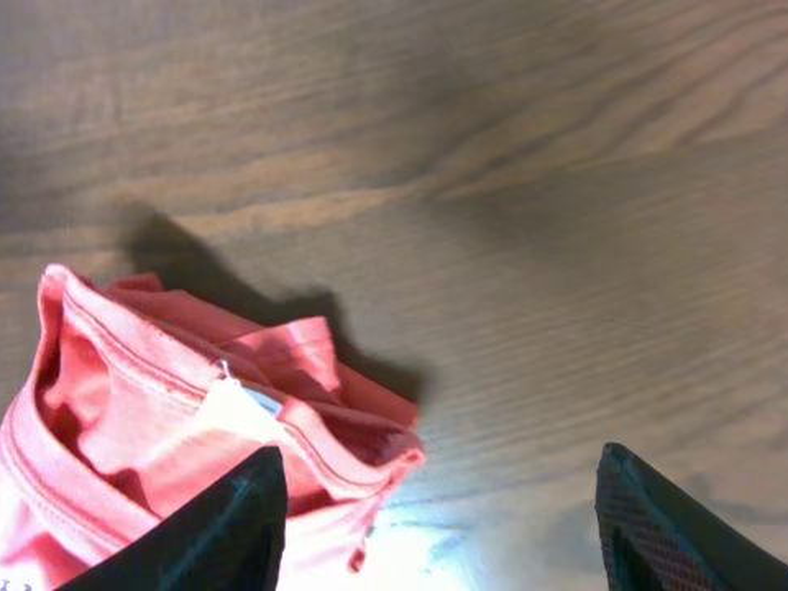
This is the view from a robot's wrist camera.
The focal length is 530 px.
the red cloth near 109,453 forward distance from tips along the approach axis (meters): 0.104
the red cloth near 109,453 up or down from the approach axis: down
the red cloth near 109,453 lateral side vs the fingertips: left
